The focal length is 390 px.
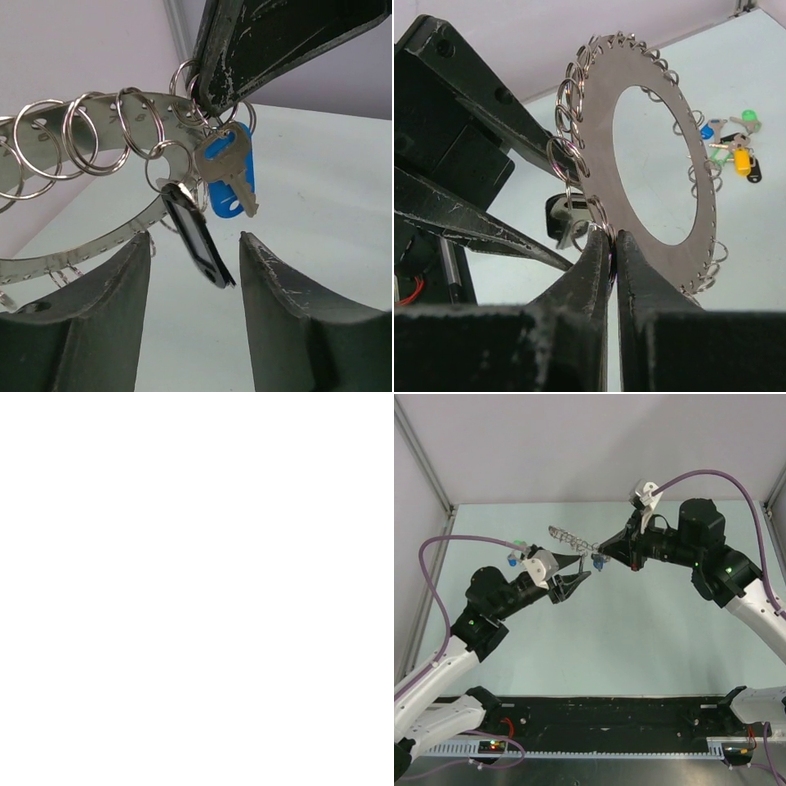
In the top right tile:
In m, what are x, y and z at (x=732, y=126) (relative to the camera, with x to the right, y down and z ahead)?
(0.240, -0.117, 0.628)

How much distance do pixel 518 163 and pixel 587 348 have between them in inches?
25.47

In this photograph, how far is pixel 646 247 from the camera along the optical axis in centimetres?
17.4

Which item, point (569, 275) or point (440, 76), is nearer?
point (569, 275)

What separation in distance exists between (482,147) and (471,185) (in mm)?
22

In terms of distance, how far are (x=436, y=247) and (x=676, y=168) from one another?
15.32 inches

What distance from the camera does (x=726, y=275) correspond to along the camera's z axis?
50.6 cm

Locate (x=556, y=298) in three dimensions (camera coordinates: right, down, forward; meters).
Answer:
(-0.007, 0.022, 0.082)

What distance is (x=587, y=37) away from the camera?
2.506 feet

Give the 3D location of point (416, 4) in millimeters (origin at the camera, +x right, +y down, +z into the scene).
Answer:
(-272, -300, 616)

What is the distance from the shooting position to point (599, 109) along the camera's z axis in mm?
162

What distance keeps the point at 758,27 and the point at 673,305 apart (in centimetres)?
82.0

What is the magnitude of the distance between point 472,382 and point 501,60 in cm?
77.5

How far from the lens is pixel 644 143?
648 mm

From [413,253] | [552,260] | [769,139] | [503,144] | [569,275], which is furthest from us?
[769,139]

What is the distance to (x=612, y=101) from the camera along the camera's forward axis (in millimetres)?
171

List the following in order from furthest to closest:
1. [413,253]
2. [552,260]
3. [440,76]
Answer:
1. [413,253]
2. [552,260]
3. [440,76]

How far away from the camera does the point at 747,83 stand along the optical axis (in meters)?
0.673

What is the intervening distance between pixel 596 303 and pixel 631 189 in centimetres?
53.1

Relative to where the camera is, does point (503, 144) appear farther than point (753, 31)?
No

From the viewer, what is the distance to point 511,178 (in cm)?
66.4

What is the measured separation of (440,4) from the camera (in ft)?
2.058

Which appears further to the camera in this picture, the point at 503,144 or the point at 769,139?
the point at 769,139
